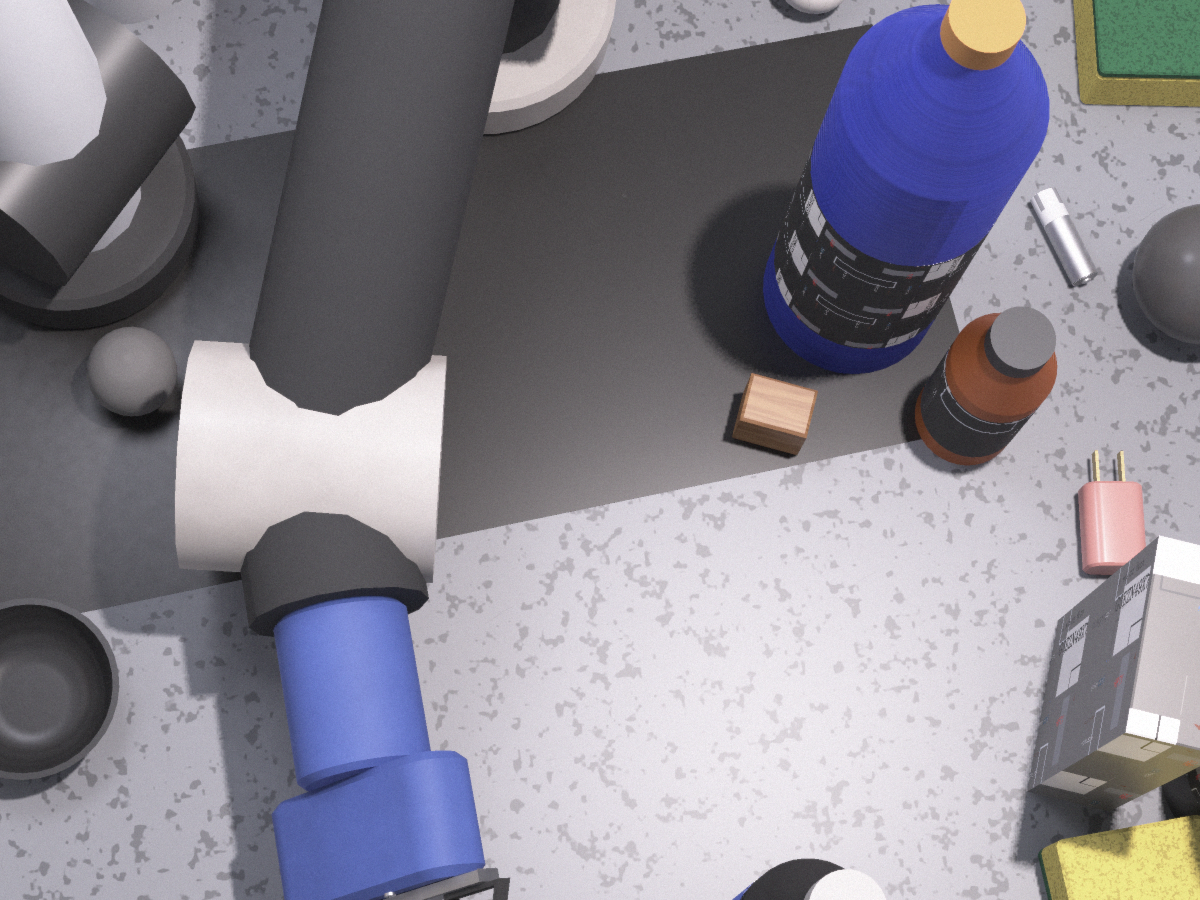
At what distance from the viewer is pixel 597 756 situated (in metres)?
1.169

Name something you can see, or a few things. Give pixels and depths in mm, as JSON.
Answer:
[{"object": "ball", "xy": [131, 371], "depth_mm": 1160}, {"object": "block", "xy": [775, 414], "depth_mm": 1187}]

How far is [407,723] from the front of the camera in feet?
3.451

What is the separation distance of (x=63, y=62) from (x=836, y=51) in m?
0.425

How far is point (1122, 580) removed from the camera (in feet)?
3.565

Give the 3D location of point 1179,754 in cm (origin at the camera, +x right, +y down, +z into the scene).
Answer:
(24.2, 12.7, 103.0)

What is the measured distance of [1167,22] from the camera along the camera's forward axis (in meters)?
1.252

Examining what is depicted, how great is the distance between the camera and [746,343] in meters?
1.231

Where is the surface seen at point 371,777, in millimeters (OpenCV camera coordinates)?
(-96, 138, 1037)

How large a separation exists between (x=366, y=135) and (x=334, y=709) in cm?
24.2

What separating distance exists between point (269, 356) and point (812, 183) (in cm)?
25.0

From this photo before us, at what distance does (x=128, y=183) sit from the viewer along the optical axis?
3.677ft

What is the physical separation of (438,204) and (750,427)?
22.2cm

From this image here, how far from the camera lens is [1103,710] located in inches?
41.85

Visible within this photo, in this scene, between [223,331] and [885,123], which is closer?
[885,123]

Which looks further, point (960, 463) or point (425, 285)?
point (960, 463)

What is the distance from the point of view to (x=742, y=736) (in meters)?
1.176

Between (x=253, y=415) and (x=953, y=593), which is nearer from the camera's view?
(x=253, y=415)
